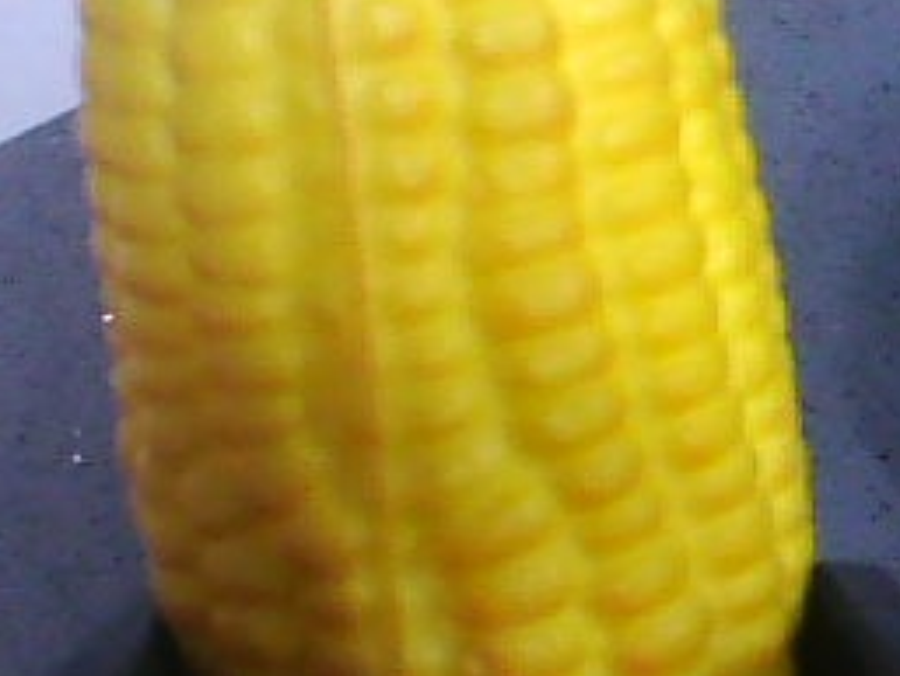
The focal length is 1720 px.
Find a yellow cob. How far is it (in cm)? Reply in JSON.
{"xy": [453, 366], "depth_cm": 9.4}
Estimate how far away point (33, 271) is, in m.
0.623
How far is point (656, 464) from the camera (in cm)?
9.9
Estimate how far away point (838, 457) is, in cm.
52.9
